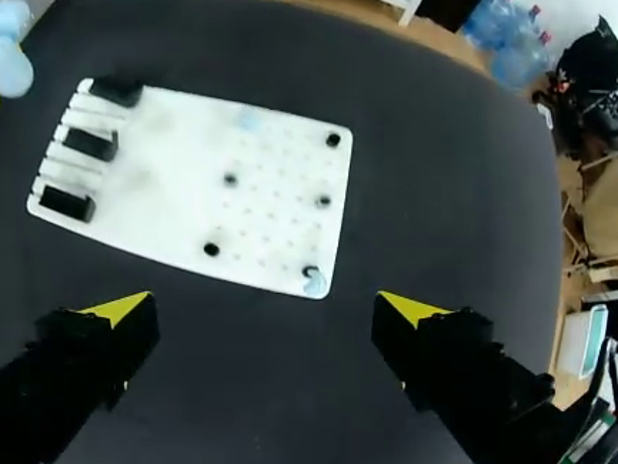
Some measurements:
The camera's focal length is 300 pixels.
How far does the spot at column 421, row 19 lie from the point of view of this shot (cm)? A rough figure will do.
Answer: 139 cm
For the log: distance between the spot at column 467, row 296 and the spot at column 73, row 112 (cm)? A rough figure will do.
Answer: 45 cm
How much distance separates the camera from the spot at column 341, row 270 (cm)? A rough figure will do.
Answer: 26 cm
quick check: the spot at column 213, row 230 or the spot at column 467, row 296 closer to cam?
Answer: The spot at column 213, row 230
